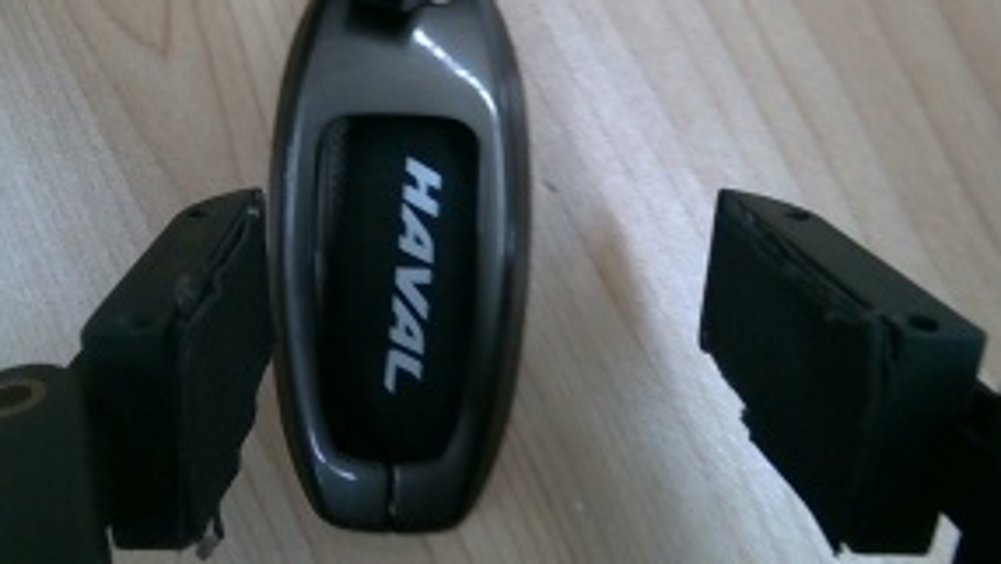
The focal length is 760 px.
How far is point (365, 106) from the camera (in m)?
0.116
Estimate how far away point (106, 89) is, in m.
0.137
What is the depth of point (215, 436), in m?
0.075
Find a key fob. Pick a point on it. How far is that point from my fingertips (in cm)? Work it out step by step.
Where the fingertips would meet: at (482, 243), depth ≈ 11.2 cm
Key fob: at (400, 180), depth ≈ 11.9 cm
Forward = object depth − fingertip depth = 11.9 − 11.2 = 0.7 cm
Right of the fingertips ≈ -1.2 cm
Down from the fingertips ≈ -0.9 cm
Straight-line distance = √(forward² + right² + down²) = √(0.7² + (-1.2)² + (-0.9)²) = 1.7 cm
